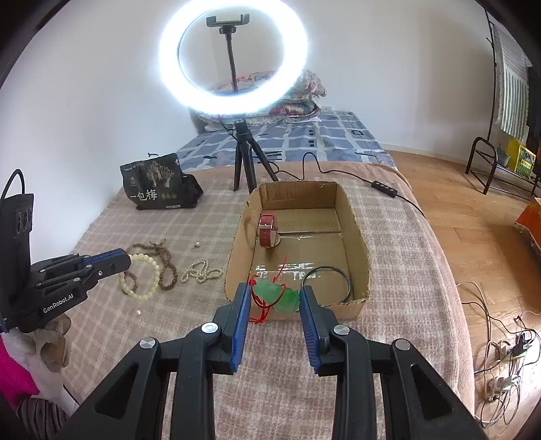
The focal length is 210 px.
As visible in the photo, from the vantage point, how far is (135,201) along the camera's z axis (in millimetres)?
517

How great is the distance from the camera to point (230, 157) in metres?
0.732

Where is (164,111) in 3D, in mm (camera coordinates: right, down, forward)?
(-554, -637, 824)

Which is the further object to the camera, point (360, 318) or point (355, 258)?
point (355, 258)

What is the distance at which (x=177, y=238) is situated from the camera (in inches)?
16.32

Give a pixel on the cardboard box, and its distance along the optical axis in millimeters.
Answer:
[357, 238], 282 millimeters

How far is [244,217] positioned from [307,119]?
3.205 ft

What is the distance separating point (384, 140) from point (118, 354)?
1.960 meters

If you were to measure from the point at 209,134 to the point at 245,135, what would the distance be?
89.5 cm

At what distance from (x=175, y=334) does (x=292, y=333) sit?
0.169 metres

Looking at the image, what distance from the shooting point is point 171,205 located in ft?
1.621

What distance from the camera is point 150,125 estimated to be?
0.754 m

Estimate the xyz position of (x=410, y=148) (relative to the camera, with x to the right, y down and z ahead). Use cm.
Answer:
(119.7, -75.3, 139.1)

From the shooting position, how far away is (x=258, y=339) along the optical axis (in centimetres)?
24.8

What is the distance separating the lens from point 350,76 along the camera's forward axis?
1.137 meters

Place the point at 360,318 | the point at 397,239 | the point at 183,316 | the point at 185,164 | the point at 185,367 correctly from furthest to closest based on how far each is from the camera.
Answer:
the point at 185,164 > the point at 397,239 > the point at 183,316 > the point at 360,318 > the point at 185,367

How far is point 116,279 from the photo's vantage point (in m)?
0.342

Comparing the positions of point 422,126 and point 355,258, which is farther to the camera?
point 422,126

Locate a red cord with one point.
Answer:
(261, 306)
